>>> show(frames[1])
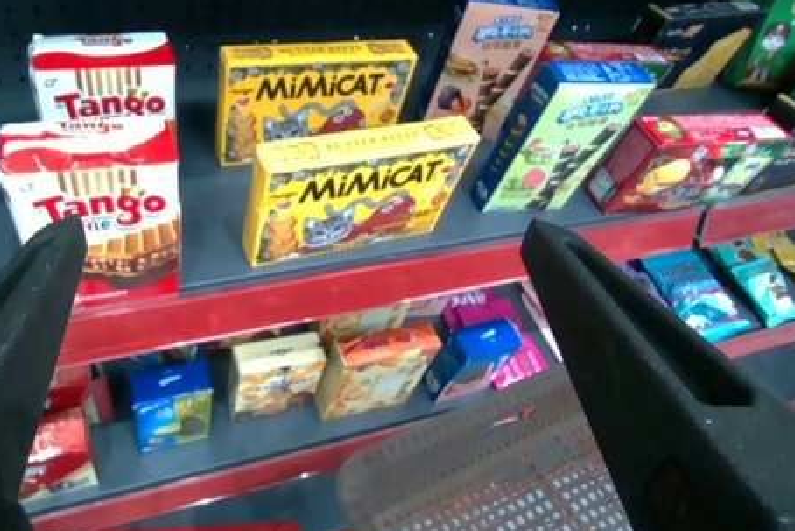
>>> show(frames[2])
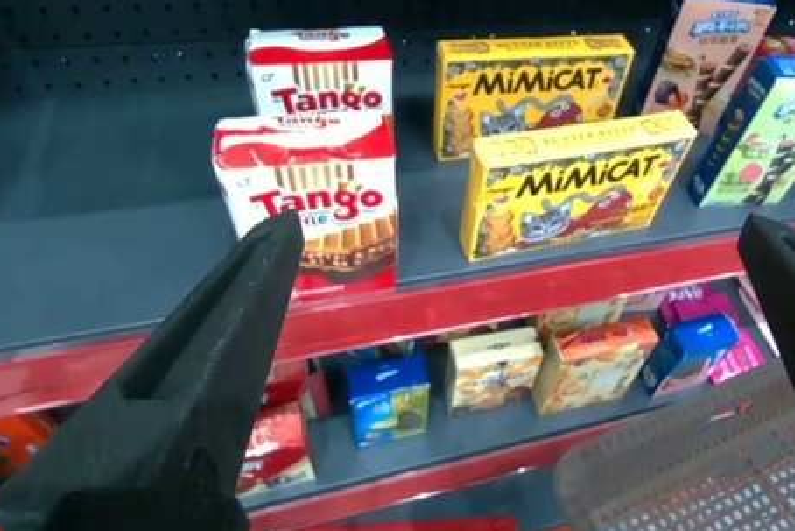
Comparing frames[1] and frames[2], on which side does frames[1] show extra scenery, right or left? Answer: Right.
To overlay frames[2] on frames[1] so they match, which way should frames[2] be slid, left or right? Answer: Left.
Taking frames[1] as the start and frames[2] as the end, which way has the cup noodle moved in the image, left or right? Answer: Right.
